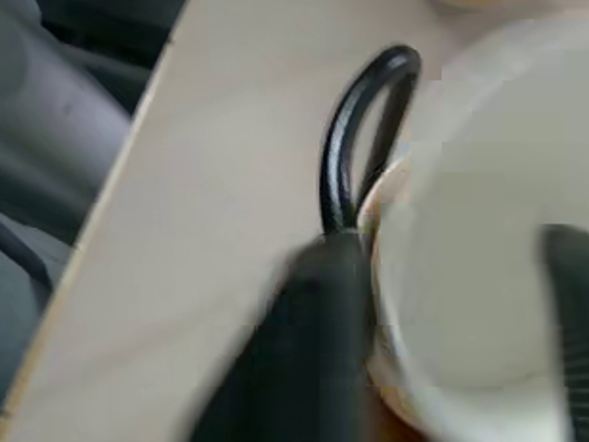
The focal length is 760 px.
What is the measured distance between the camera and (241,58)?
0.292m

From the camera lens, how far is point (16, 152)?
435 millimetres

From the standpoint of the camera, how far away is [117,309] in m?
0.252

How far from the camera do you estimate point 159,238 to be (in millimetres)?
262

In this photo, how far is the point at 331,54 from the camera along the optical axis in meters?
0.295

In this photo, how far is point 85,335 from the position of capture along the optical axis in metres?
0.248

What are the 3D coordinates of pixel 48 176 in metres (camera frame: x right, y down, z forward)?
(-0.140, -0.026, 0.453)

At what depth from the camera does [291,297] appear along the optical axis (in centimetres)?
8.1

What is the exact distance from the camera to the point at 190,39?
294mm

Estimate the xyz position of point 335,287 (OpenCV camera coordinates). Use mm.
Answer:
(5, 7, 83)

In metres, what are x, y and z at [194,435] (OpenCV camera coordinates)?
(-0.009, 0.019, 0.070)

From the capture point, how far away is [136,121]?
28.0 centimetres
